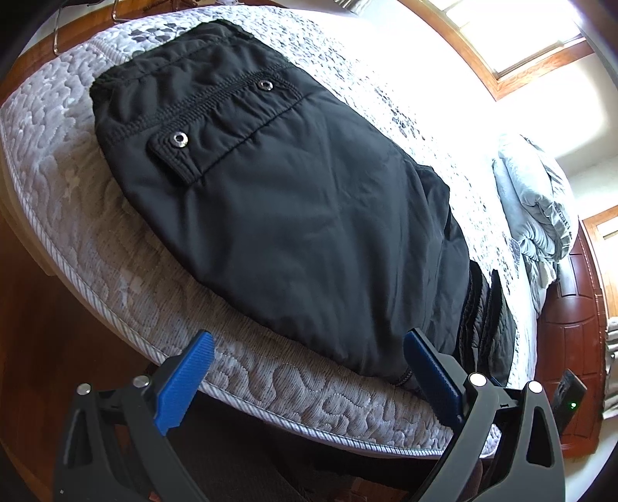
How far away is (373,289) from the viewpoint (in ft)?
0.589

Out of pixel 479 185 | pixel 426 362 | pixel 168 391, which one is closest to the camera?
pixel 168 391

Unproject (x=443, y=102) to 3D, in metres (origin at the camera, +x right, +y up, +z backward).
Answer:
(0.751, 0.892, -0.933)

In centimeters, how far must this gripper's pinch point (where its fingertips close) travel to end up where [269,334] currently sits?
5.1

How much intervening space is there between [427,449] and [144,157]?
446mm

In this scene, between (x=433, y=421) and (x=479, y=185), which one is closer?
(x=433, y=421)

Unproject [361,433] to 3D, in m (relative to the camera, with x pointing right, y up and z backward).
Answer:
(0.053, -0.172, -0.189)

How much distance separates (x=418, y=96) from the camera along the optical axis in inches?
25.15

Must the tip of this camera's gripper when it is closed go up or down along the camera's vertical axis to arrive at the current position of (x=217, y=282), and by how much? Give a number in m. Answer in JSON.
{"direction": "up", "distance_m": 0.024}

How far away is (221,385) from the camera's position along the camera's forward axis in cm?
14.7

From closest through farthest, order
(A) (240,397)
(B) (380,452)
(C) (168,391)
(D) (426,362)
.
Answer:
(C) (168,391), (D) (426,362), (A) (240,397), (B) (380,452)

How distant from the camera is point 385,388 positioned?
207mm

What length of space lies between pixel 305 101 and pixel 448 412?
0.739ft

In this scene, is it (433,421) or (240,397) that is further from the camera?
(433,421)

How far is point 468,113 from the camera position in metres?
1.406

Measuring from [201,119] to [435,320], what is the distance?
0.268 metres

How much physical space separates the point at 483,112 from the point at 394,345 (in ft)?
7.538

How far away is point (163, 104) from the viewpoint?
0.108 meters

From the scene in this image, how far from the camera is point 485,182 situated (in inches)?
32.37

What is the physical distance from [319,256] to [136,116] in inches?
6.05

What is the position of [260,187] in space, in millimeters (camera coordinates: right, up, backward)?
(-29, 46, -137)

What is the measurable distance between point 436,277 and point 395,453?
221 millimetres

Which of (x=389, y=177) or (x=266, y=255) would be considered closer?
(x=266, y=255)

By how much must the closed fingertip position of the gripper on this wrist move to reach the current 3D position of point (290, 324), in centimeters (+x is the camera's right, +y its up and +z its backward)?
(-1.1, -0.2, -0.6)

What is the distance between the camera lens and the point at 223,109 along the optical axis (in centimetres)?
13.2

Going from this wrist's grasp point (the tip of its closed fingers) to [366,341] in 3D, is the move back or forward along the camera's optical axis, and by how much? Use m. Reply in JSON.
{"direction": "forward", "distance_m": 0.037}

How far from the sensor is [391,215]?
19.9 cm
